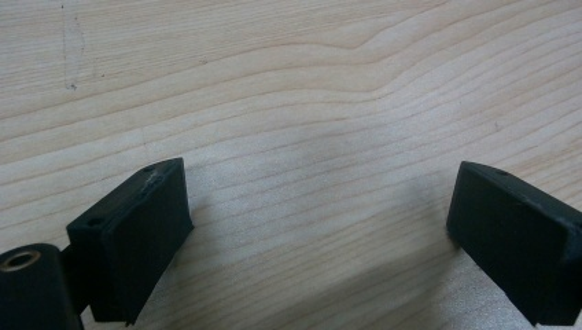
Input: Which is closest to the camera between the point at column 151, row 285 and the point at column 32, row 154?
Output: The point at column 151, row 285.
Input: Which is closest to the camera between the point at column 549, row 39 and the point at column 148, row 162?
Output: The point at column 148, row 162.
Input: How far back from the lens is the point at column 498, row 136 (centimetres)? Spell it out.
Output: Eleven centimetres.
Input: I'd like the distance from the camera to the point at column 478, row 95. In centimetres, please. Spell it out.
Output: Twelve centimetres.
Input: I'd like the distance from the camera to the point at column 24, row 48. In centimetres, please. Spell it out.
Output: Thirteen centimetres.
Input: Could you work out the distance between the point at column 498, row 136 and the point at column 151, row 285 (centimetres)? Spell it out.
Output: Thirteen centimetres.
